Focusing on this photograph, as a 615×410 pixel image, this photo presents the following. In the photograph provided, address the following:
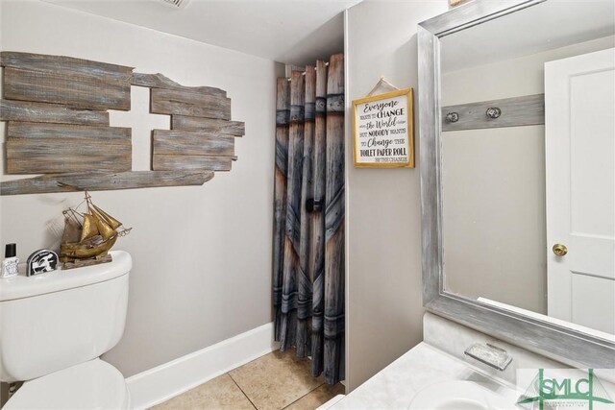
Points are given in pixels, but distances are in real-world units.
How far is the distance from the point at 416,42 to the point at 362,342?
1358 mm

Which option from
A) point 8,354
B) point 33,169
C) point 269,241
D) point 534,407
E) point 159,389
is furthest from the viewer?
point 269,241

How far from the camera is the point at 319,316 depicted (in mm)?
1863

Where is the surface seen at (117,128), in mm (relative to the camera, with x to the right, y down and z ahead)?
(-1012, -410, 1592)

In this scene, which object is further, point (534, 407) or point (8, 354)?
point (8, 354)

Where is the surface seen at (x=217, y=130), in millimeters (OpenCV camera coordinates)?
(-584, -487, 1938)

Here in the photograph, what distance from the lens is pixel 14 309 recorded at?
3.86ft

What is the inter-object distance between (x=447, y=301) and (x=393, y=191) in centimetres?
48

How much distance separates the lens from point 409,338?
49.5 inches

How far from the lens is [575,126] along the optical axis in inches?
31.9

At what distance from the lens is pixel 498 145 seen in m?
0.95

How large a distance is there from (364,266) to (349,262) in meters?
0.11

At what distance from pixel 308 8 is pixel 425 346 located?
5.11 feet

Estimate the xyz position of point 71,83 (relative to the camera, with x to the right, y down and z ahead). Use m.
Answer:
(-1.16, -0.60, 1.47)

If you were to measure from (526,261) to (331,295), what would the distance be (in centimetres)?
105

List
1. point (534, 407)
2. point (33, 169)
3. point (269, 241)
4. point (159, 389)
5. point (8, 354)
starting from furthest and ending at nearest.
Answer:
point (269, 241), point (159, 389), point (33, 169), point (8, 354), point (534, 407)

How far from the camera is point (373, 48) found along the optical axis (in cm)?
133

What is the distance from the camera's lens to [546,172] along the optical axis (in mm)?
870

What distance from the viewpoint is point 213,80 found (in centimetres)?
191

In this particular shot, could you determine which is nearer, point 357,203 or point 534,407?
point 534,407

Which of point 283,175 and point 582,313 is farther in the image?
point 283,175

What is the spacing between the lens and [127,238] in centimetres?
165

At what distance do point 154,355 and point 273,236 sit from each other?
41.1 inches
